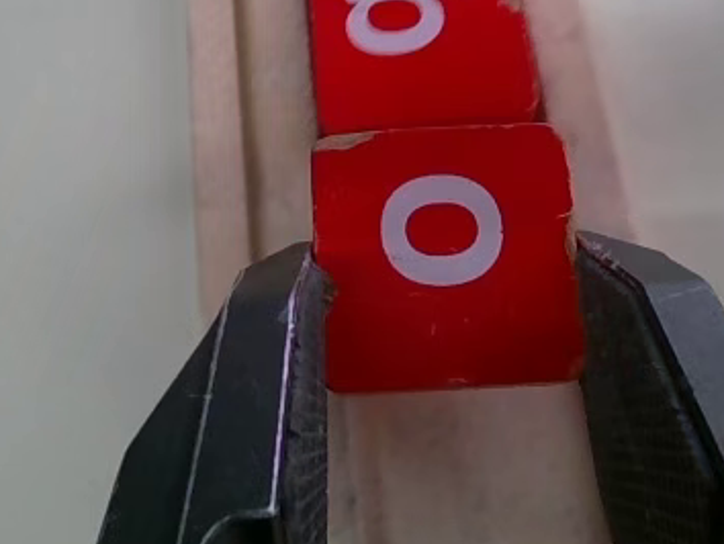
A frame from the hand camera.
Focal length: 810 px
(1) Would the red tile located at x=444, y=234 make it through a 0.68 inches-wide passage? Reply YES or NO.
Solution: NO
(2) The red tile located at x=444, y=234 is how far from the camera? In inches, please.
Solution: 3.8 inches
